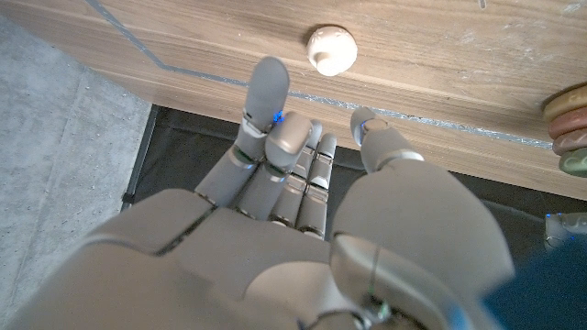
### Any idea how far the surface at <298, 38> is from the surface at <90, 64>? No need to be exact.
48 centimeters.

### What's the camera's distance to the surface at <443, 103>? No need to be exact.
27 centimeters.

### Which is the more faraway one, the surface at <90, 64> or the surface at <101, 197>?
The surface at <101, 197>.

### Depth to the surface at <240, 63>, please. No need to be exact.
29 centimeters.

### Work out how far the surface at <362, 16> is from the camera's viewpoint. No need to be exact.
17 centimeters.

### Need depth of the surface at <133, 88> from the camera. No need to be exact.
51 centimeters.

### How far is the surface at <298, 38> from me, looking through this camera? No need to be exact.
21 centimeters.

